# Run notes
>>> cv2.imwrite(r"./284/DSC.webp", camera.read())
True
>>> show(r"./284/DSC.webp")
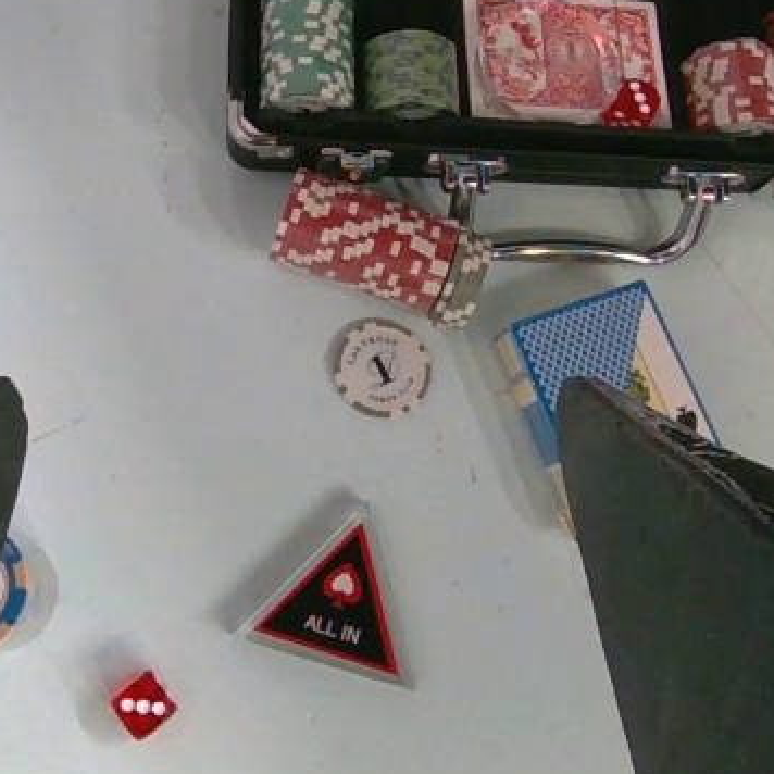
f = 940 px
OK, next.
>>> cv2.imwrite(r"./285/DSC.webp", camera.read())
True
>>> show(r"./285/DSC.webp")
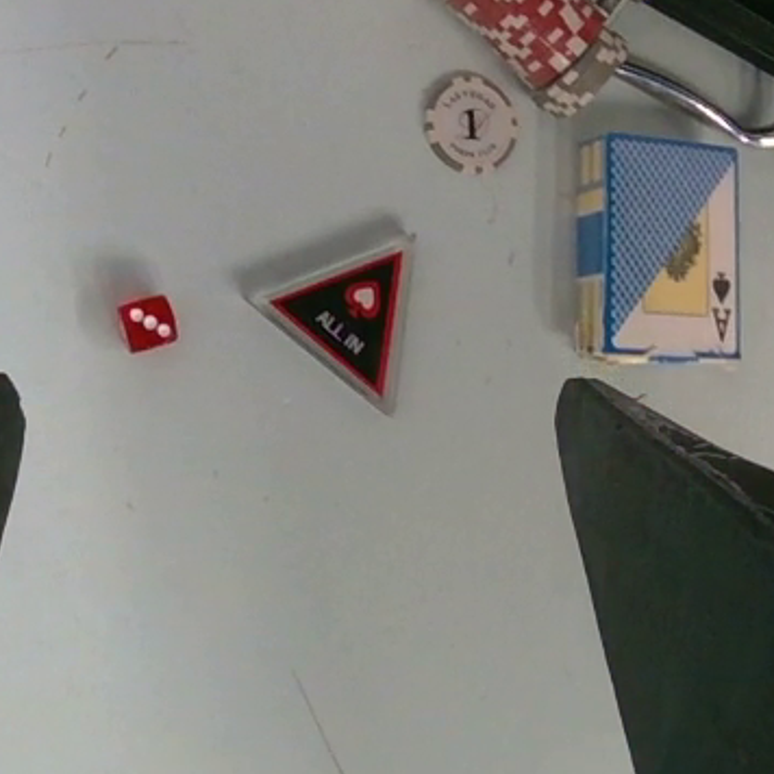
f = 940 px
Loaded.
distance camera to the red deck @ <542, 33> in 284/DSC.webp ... 40.8 centimetres
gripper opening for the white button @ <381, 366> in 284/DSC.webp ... 3.9 centimetres
